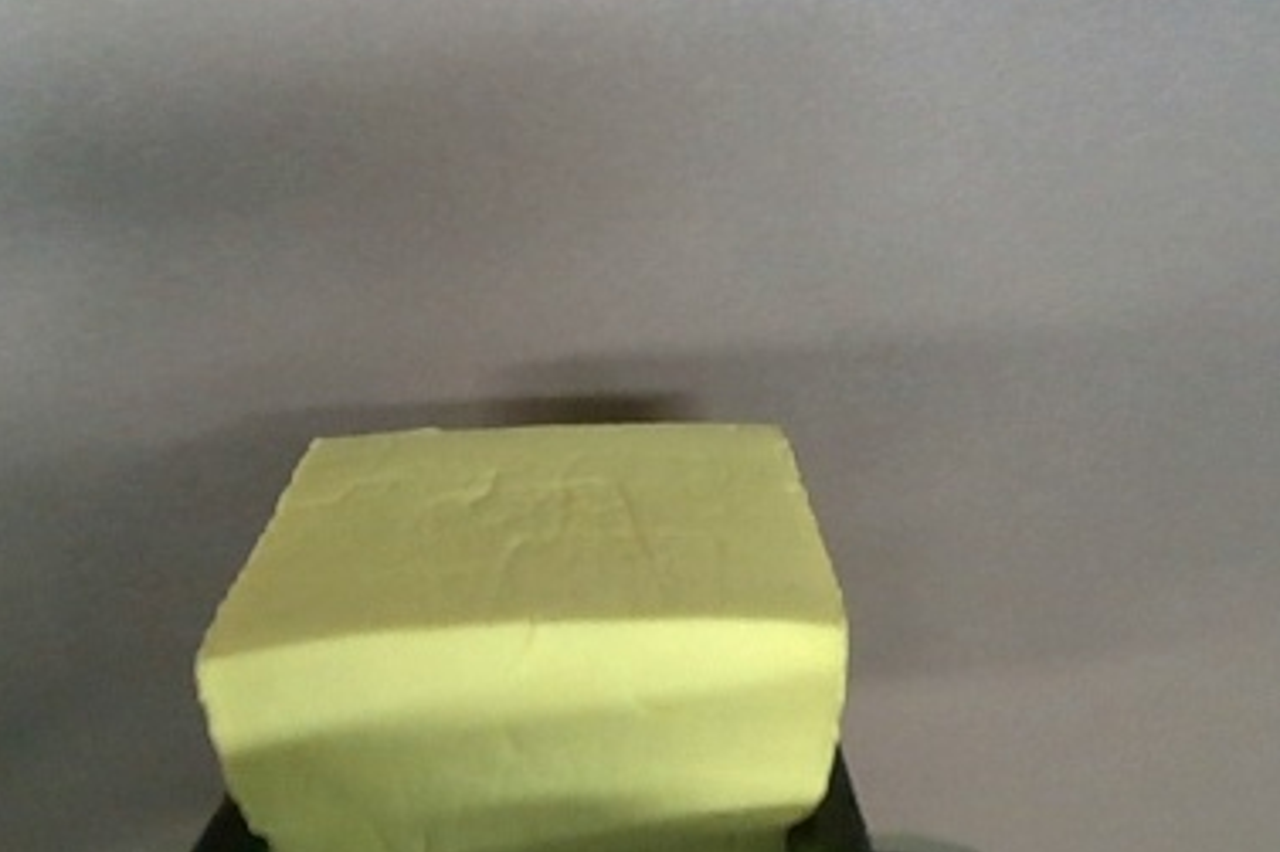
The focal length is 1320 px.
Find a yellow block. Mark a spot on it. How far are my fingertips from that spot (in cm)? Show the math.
Where the fingertips would meet: at (553, 758), depth ≈ 16.4 cm
Yellow block: at (521, 667), depth ≈ 12.3 cm
Ahead = object depth - fingertip depth = 12.3 - 16.4 = -4.1 cm
Right of the fingertips ≈ 0.0 cm
Down from the fingertips ≈ -2.4 cm
Straight-line distance = √(ahead² + right² + down²) = √((-4.1)² + 0.0² + (-2.4)²) = 4.8 cm
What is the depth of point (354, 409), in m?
0.205
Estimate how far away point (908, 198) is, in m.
0.199
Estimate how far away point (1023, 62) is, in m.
0.194
